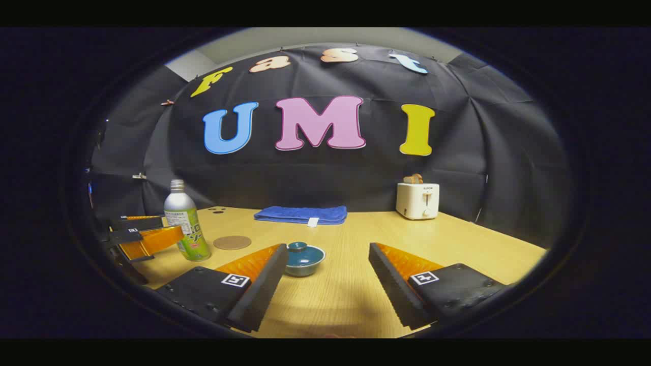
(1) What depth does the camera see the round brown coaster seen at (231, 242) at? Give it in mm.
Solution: 296 mm.
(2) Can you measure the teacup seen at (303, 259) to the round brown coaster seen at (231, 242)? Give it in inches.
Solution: 8.8 in.
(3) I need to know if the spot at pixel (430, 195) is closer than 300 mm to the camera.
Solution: No.
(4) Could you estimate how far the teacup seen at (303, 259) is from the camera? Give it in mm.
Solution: 192 mm.
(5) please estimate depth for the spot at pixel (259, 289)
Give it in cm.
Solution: 6.3 cm.
